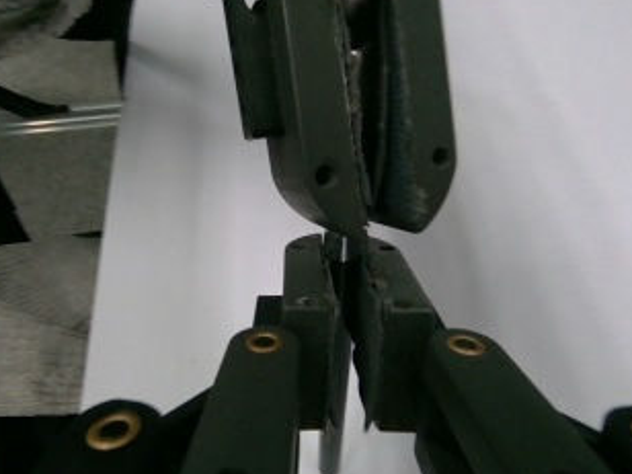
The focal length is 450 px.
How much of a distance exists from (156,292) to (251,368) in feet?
0.474

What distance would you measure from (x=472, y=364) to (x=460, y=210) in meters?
0.163

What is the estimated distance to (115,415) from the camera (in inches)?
2.32

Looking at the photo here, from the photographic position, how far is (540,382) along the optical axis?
178 millimetres

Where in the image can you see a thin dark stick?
[327, 448]

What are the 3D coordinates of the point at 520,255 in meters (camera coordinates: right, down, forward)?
(0.093, 0.008, 0.208)

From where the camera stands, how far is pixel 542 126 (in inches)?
9.88

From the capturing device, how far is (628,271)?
20.5 centimetres

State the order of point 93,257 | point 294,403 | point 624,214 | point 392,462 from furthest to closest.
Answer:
1. point 93,257
2. point 624,214
3. point 392,462
4. point 294,403

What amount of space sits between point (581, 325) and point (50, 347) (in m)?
0.262

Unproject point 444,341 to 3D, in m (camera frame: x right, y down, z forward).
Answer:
(0.021, 0.017, 0.073)

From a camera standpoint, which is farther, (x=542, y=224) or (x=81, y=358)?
(x=81, y=358)

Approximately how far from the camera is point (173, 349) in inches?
7.20

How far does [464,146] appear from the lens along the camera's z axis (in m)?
0.243

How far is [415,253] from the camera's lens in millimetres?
209

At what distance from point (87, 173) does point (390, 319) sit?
3.115 ft

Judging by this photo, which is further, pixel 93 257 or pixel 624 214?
pixel 93 257

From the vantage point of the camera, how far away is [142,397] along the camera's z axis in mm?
173
